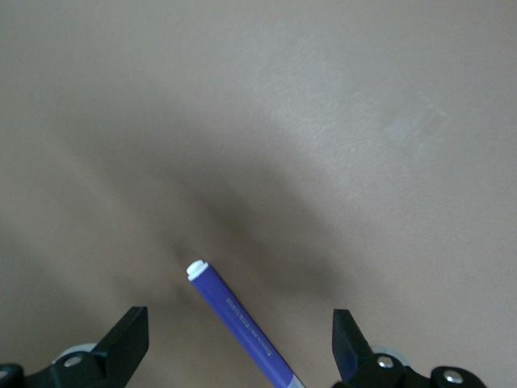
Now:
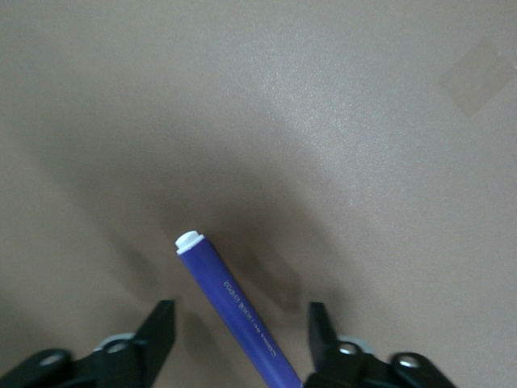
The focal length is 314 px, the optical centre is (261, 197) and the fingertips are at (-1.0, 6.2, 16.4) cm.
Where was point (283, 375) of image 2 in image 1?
[280, 371]
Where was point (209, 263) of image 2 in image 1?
[214, 287]
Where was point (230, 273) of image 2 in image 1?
[232, 292]
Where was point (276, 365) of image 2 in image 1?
[273, 363]
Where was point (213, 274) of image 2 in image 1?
[217, 294]
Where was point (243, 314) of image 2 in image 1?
[242, 323]
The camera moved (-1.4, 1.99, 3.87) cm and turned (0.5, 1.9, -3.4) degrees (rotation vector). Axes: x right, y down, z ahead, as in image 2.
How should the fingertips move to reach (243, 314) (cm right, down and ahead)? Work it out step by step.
In image 1: (242, 323)
Lens distortion: small
Corrected for the turn = (242, 323) rotated by (-0.5, -1.9, 3.4) degrees = (224, 325)
Disparity in x = 224 − 243 = -19 px
Pixels from centre = 224 − 261 = -37 px
Depth = (focal length × move right − pixels from centre × move ahead) / disparity = (314 × (-1.4) − (-37) × 3.87) / (-19) = (-439.6 − (-143.19)) / (-19) = -296.41 / (-19) = 15.6 cm
Right of the camera = (x − centre x) × depth / focal length = (243 − 261) × 15.6 / 314 = -0.9 cm
Down from the camera = (y − centre y) × depth / focal length = (314 − 197) × 15.6 / 314 = 5.8 cm
Offset = (right, down, depth) − fingertips = (-0.9, 5.8, 15.6) − (-1.0, 6.2, 16.4) = (0.1, -0.4, -0.8) cm
Would the fingertips close on that exact spot? yes
